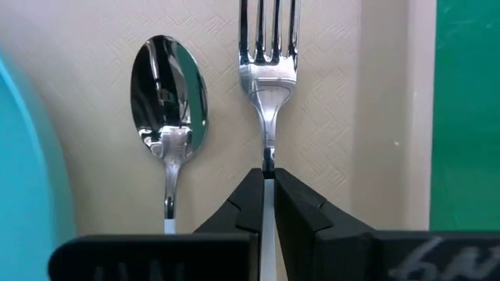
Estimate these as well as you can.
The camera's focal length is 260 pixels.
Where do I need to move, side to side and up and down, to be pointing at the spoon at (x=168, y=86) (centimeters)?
4.5 cm left, 3.9 cm up
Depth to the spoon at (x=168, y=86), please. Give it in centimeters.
11.2 cm
